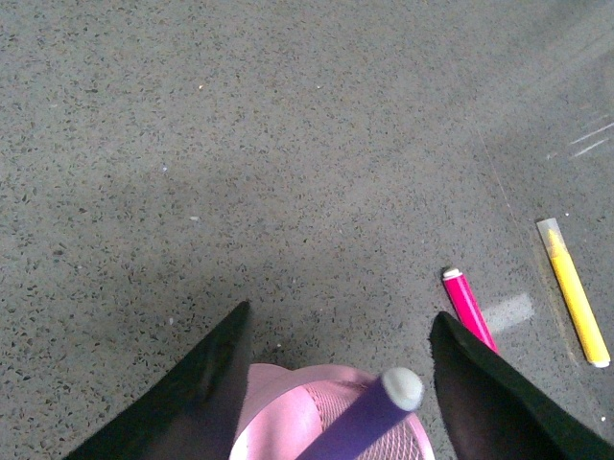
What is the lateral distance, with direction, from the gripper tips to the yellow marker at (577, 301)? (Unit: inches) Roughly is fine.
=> Right: 9 inches
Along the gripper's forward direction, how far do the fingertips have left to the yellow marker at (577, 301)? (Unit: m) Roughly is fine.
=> 0.17 metres
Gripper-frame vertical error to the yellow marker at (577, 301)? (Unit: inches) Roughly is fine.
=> Down: 5 inches
